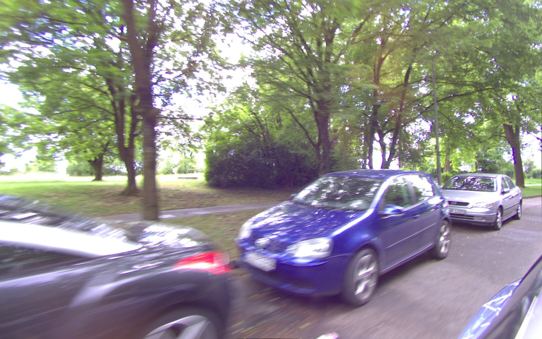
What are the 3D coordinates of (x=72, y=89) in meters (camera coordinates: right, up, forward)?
(-8.61, 3.26, 12.40)

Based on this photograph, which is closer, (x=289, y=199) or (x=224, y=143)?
(x=289, y=199)

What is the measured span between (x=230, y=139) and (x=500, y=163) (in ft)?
165

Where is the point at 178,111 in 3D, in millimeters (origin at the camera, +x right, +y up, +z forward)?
(-5385, 3192, 16974)

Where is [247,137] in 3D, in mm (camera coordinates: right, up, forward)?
(-1398, 1913, 19350)

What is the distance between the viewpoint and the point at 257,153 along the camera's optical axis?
68.8 feet

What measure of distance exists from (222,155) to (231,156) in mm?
1014

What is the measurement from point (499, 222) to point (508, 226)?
589mm

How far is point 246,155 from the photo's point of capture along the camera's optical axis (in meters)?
17.9

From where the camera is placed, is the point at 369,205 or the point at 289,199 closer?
the point at 289,199

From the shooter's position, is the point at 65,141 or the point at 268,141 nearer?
the point at 65,141

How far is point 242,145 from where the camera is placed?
18252 mm

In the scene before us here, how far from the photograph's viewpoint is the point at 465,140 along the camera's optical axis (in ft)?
48.0

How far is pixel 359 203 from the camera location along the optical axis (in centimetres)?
507

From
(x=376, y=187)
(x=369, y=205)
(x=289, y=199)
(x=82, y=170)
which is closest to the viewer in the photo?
(x=376, y=187)

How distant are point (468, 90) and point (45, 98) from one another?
62.0 ft

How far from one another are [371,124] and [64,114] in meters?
14.4

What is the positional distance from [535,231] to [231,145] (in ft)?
51.6

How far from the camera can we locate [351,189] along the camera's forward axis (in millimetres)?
5242

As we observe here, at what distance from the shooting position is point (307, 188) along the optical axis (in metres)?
4.74

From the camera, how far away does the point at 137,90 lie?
5.53 meters

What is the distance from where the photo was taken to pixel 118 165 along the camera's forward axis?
1827 inches

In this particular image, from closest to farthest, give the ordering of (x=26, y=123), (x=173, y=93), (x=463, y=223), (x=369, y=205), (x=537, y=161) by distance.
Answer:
(x=173, y=93), (x=369, y=205), (x=463, y=223), (x=26, y=123), (x=537, y=161)
